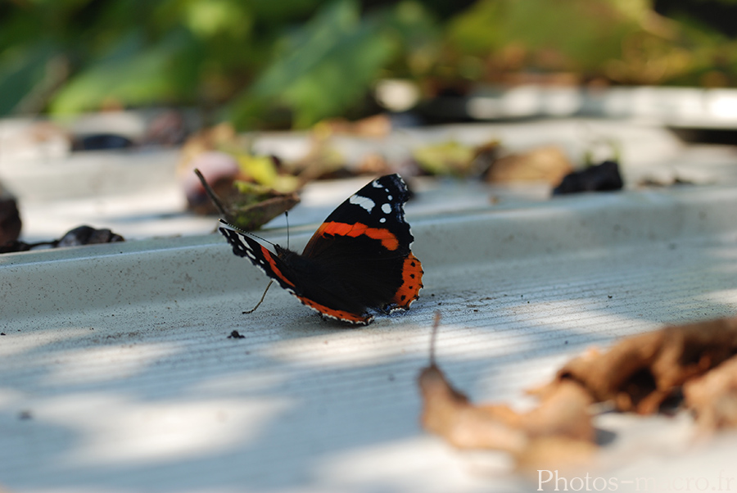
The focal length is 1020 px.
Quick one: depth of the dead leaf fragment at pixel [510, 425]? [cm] 17.9
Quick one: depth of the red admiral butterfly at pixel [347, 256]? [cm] 23.6
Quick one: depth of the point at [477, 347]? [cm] 21.8
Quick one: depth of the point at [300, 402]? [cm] 19.8
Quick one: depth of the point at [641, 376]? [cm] 19.3
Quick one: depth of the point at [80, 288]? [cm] 24.6
